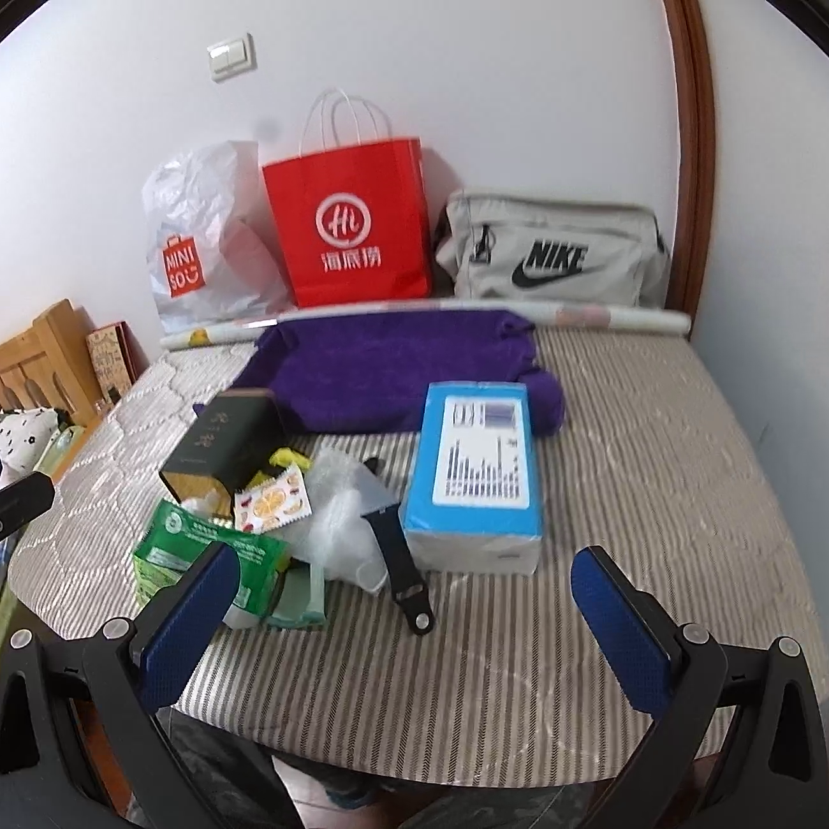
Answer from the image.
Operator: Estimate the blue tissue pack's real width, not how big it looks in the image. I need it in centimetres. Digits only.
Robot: 8.7
